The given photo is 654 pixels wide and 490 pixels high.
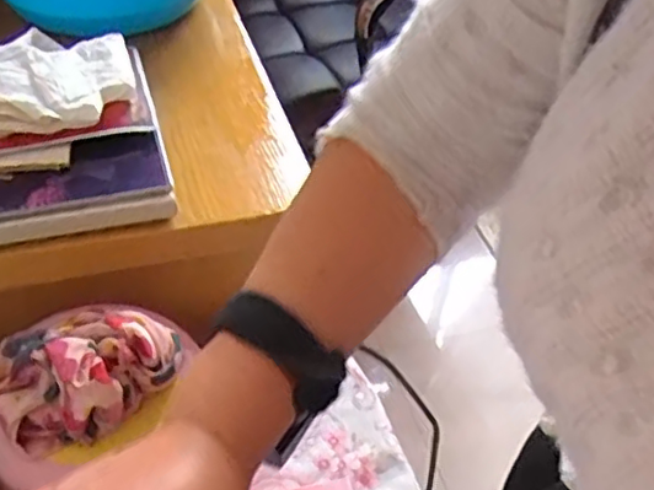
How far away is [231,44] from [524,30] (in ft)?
2.118

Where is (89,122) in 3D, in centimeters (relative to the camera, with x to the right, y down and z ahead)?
(-21.7, -11.2, 65.2)

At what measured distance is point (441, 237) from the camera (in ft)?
1.272

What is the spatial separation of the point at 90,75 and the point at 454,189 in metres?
0.441

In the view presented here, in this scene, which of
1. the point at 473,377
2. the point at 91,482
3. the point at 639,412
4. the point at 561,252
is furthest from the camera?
the point at 473,377

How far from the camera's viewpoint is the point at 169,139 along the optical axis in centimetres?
72.7

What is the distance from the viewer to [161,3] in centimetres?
90.8

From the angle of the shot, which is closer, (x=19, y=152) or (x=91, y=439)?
(x=91, y=439)

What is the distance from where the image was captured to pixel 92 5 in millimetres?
818

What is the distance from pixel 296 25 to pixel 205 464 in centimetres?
152.9

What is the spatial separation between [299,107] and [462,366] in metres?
0.598

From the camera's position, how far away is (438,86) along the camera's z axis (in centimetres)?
33.4

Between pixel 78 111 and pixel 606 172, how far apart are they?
524 millimetres

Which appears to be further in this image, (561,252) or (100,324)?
(100,324)

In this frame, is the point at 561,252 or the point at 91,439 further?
the point at 91,439

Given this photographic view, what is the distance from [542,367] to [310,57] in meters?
1.446

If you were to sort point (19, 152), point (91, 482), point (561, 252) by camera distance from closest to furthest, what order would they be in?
1. point (561, 252)
2. point (91, 482)
3. point (19, 152)

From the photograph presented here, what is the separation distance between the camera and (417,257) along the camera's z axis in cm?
38.4

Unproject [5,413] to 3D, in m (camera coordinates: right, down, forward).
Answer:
(-0.247, 0.129, 0.530)

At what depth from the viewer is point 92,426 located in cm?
53.6

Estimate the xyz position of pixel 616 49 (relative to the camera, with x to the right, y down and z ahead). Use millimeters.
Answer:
(88, -60, 246)

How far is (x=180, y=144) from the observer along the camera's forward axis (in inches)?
28.72

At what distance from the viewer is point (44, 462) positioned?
20.58 inches
